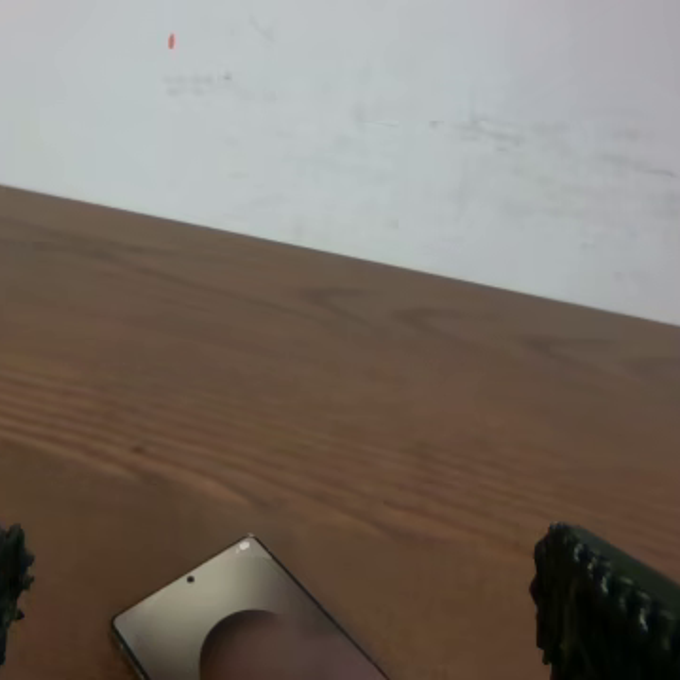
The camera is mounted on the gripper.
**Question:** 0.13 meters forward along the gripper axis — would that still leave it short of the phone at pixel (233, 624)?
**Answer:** no

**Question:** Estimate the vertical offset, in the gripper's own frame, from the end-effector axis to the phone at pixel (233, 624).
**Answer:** 0.143 meters down

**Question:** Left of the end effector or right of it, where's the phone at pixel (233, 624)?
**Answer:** left

